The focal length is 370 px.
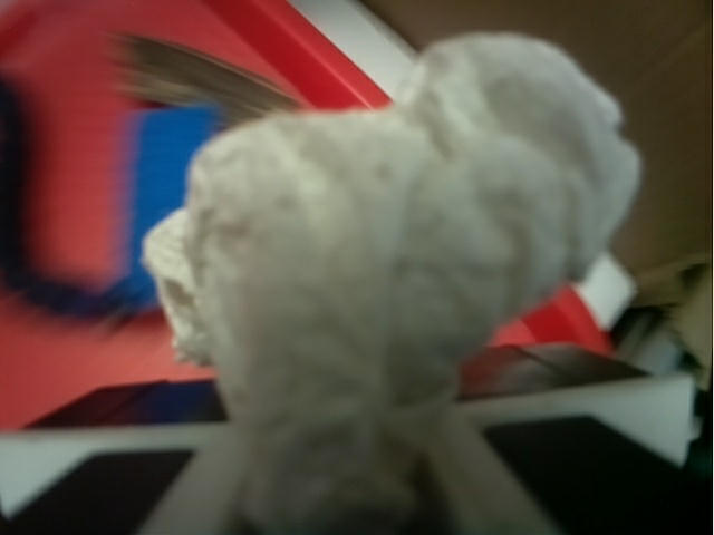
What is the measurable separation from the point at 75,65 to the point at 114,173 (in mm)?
51

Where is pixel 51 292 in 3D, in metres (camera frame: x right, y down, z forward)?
(-0.098, 0.007, 0.119)

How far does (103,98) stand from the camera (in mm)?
132

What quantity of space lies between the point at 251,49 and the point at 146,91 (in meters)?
0.04

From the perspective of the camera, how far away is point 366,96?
0.13 meters

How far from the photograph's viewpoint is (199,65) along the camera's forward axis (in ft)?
0.46

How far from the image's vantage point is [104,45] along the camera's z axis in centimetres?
13.5

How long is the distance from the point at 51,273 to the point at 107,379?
4.1cm

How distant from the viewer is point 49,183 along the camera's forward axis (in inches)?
4.91

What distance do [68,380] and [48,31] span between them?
13.6 cm

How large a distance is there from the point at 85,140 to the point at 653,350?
25.8 cm

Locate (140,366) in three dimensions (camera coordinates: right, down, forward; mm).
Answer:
(-66, 31, 120)

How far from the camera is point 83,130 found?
0.425 ft

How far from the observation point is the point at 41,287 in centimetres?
11.9

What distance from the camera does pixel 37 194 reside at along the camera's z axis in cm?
12.3

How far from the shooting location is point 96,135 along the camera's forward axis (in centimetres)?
13.0

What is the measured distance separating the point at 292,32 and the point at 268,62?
0.67 inches

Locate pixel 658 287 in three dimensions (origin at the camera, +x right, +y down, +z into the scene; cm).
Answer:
(14.8, 0.7, 15.9)
